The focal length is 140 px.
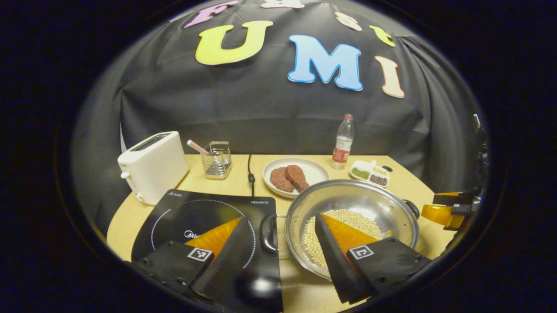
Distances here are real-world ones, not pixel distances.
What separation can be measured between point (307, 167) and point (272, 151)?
19.6cm

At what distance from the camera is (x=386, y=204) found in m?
0.25

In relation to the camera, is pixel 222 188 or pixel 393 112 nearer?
pixel 222 188

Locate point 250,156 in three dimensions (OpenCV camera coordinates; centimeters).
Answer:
(-12.0, -1.0, 58.6)

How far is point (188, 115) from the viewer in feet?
1.60

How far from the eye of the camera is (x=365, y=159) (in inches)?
23.49

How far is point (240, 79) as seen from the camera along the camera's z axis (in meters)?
0.46

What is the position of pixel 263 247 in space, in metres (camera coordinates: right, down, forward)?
(-0.023, 0.149, 0.166)

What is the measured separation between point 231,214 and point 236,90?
50.5 centimetres

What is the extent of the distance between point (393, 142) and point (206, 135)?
3.358ft

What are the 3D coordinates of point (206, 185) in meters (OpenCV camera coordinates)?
(-0.232, 0.097, 0.398)

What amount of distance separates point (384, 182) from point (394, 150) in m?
0.48

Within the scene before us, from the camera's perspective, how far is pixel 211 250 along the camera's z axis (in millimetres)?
74

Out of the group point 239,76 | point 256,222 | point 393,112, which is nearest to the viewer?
point 256,222

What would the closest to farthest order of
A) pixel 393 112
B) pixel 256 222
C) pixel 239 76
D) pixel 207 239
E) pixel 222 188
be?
pixel 207 239 → pixel 256 222 → pixel 222 188 → pixel 239 76 → pixel 393 112

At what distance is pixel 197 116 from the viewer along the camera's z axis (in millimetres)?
499

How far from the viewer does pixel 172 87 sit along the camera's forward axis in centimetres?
40.2

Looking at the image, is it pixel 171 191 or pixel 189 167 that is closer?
pixel 171 191

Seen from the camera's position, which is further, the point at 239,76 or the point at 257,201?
the point at 239,76

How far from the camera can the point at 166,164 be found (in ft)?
1.02

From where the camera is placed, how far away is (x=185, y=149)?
56.4 centimetres

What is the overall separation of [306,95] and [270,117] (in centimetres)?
18.7

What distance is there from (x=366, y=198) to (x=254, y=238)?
10.89 inches
